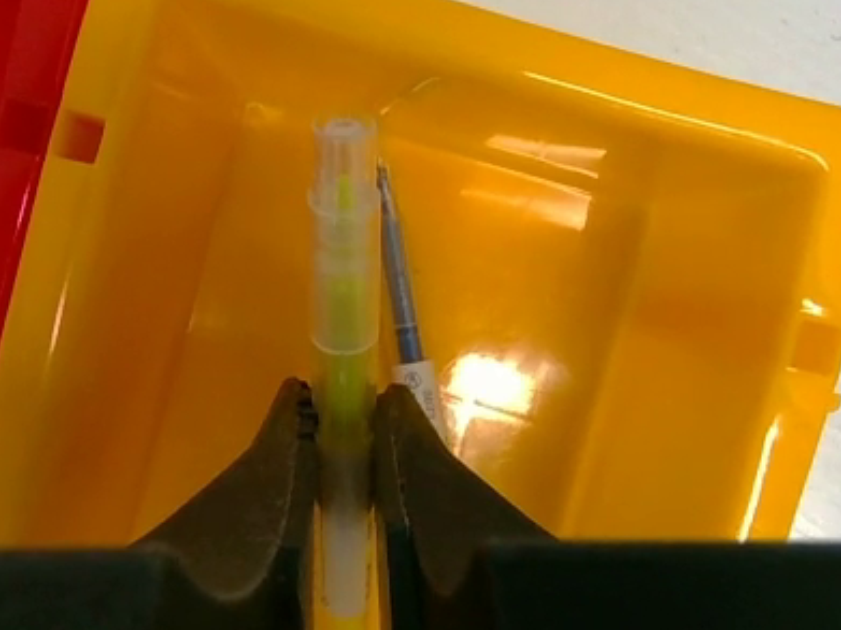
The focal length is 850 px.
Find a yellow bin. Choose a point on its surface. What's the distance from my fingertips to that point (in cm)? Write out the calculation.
Where the fingertips would meet: at (347, 404), depth ≈ 14.9 cm
Yellow bin: at (637, 233), depth ≈ 19.0 cm
Ahead = object depth − fingertip depth = 19.0 − 14.9 = 4.1 cm
Right of the fingertips ≈ 6.5 cm
Down from the fingertips ≈ -3.2 cm
Distance = √(ahead² + right² + down²) = √(4.1² + 6.5² + (-3.2)²) = 8.3 cm
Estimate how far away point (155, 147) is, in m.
0.14
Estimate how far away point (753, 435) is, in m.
0.12
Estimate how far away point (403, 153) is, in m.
0.19
